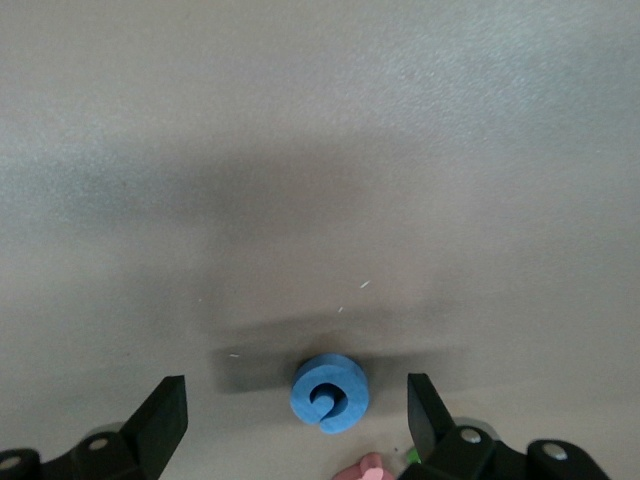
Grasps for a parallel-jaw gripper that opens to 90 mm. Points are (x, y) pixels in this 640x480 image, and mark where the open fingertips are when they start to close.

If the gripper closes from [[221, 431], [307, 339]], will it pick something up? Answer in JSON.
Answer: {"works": false, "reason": "slips"}

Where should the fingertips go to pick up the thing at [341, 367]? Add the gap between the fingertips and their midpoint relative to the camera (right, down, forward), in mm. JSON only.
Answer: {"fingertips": [[267, 386], [394, 387]], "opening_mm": 53, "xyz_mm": [4, 60, 160]}

